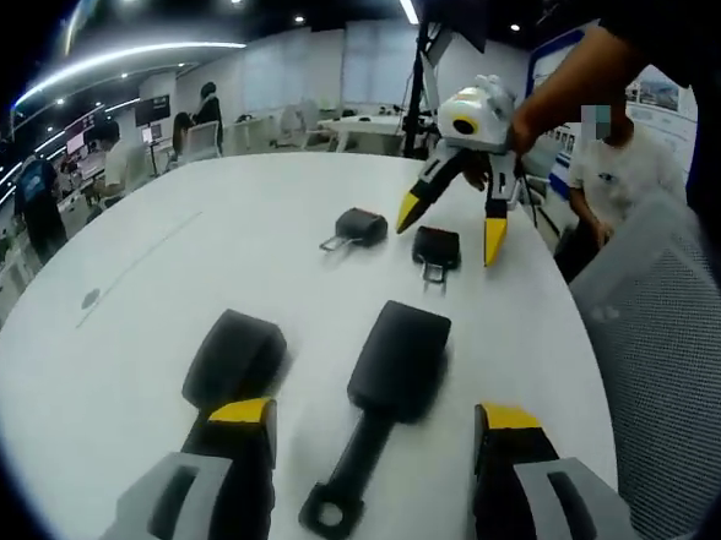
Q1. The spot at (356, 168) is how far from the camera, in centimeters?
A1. Close to 56.8cm.

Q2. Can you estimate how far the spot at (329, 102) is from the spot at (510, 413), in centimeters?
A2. 448.9cm or so.

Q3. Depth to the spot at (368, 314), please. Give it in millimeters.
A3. Its depth is about 214mm.

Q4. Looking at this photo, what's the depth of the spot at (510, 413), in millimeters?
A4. Estimated at 84mm.

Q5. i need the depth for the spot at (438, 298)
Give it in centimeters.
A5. About 23.1cm.

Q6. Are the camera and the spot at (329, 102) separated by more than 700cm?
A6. No

